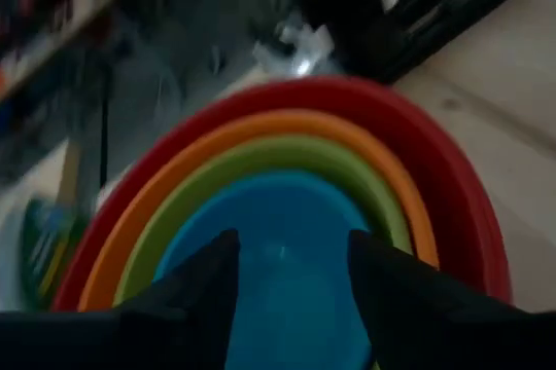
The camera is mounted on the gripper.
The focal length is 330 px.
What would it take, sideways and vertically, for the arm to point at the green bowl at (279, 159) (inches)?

Left 0.2in and up 0.1in

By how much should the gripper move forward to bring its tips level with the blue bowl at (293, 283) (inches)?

2.9in

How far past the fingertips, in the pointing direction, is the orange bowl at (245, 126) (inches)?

4.5in

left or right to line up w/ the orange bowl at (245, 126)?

Left

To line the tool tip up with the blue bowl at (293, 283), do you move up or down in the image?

Down

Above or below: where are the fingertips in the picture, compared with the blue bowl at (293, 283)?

Above

